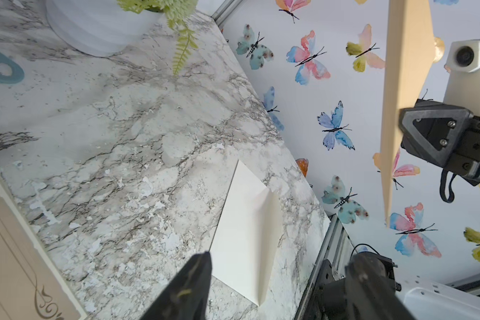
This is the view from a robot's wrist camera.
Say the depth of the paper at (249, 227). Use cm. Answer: ~44.1cm
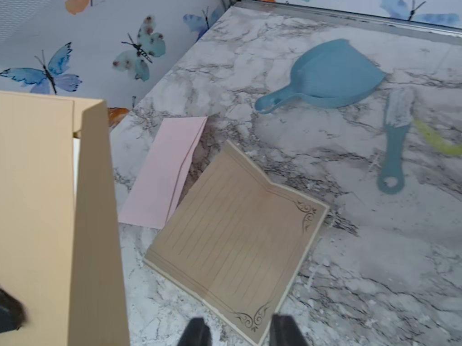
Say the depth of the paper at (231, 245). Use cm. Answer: ~42.8cm
